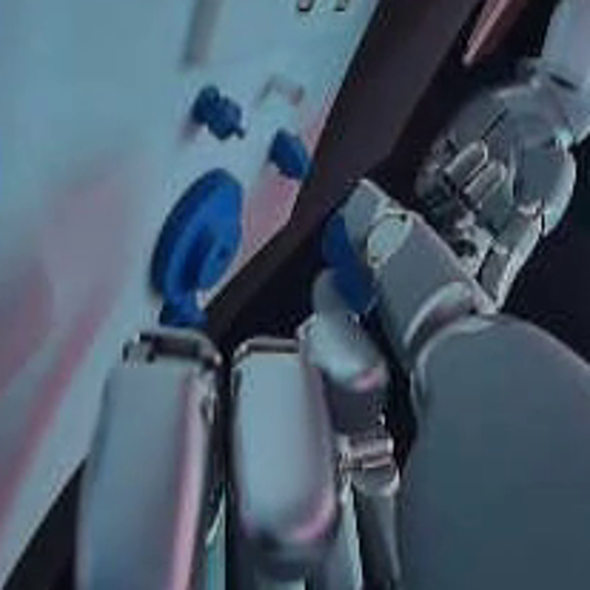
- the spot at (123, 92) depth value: 5 inches
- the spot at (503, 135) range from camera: 9 inches
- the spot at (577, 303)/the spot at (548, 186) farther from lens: the spot at (577, 303)
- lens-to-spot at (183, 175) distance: 7 inches
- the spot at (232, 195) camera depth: 8 inches
